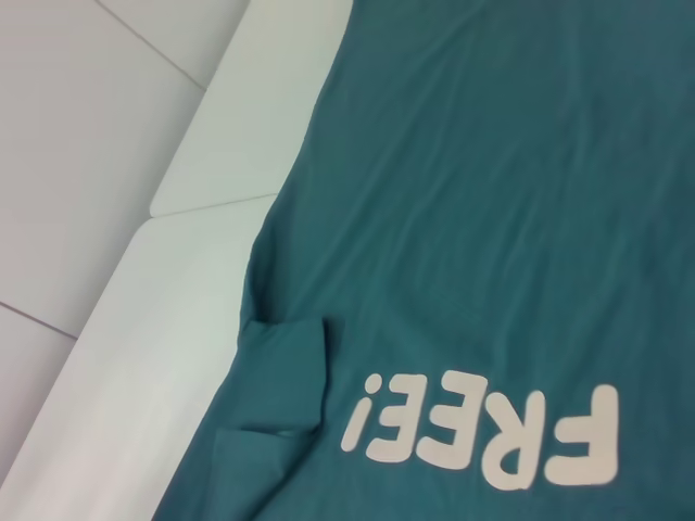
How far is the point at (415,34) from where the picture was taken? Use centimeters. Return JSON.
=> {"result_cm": 61.4}
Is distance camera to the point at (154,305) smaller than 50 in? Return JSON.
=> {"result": true}
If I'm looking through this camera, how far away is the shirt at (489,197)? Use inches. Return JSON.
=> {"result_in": 17.1}
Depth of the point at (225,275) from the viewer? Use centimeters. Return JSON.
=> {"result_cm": 63.2}
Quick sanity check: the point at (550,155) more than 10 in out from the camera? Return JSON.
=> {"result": true}
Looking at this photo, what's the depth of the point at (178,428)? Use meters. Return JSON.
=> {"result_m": 0.552}
